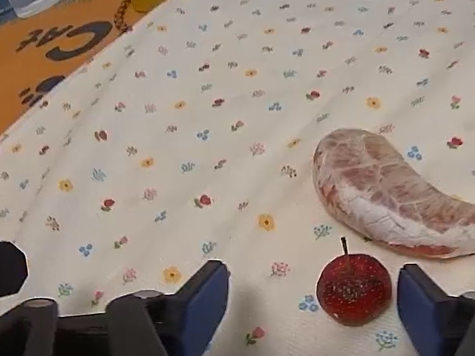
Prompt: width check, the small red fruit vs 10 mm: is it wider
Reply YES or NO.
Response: YES

